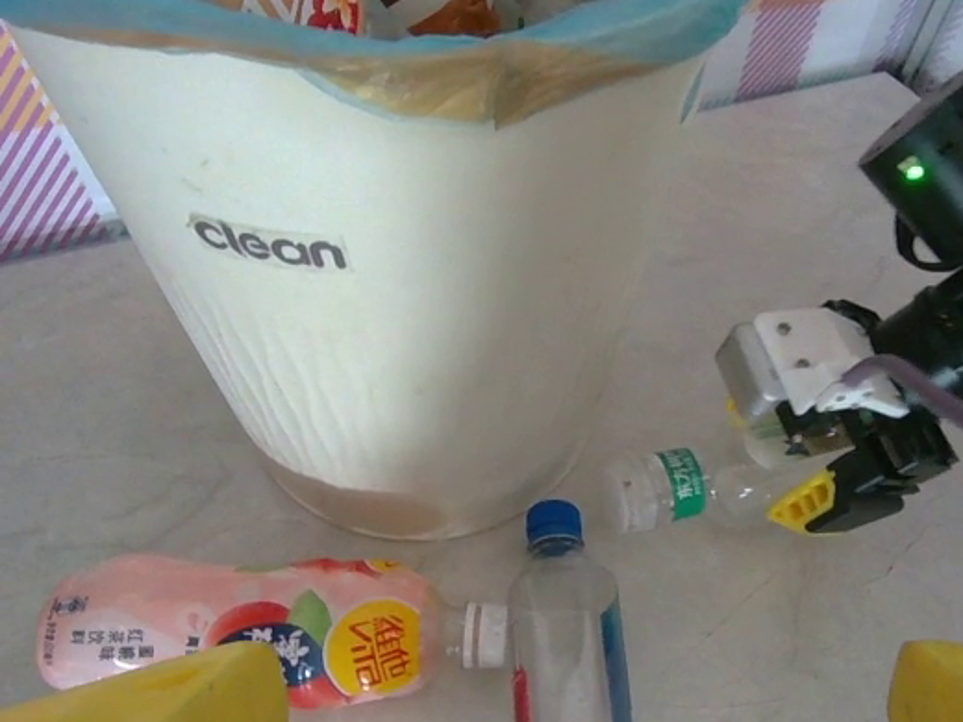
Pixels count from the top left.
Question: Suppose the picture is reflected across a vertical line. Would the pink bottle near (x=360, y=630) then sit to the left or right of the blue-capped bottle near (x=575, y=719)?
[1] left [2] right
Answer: [2] right

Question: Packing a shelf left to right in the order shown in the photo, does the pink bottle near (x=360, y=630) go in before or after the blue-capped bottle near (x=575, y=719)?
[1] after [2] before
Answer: [2] before

